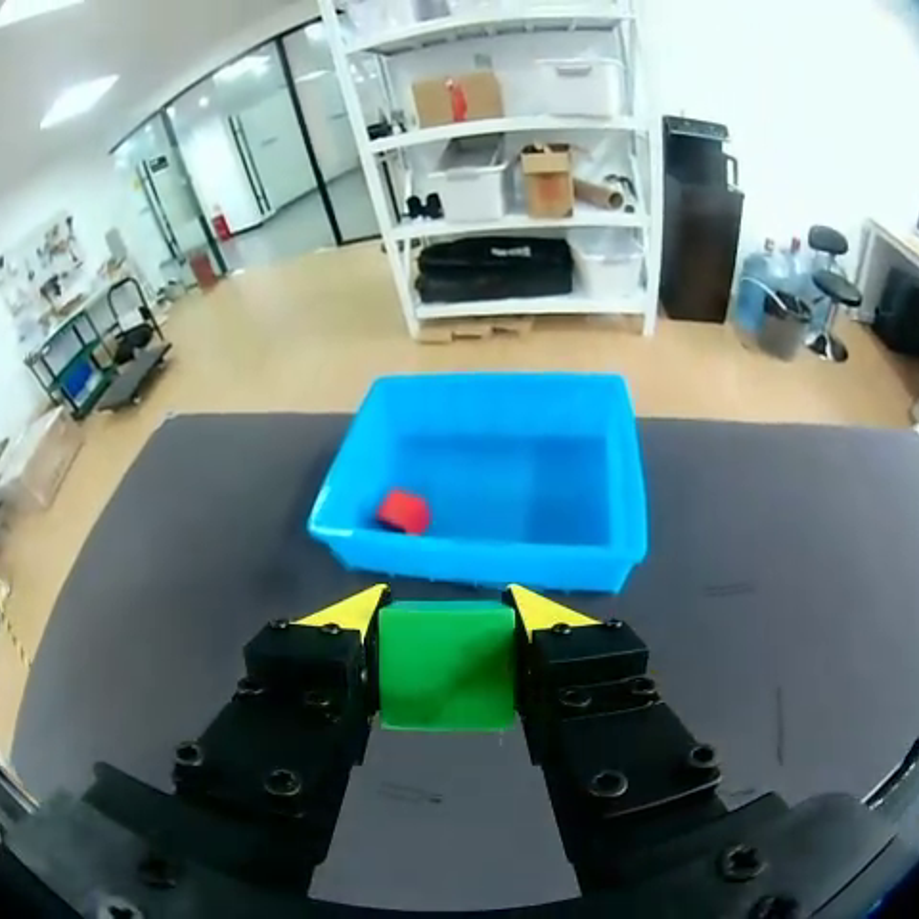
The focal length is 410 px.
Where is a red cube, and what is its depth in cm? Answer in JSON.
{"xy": [404, 510], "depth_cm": 31.7}
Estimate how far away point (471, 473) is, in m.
0.37
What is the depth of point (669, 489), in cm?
32.0
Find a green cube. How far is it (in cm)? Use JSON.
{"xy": [445, 667], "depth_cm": 8.7}
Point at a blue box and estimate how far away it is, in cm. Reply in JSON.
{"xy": [477, 560], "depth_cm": 25.5}
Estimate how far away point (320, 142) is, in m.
2.62
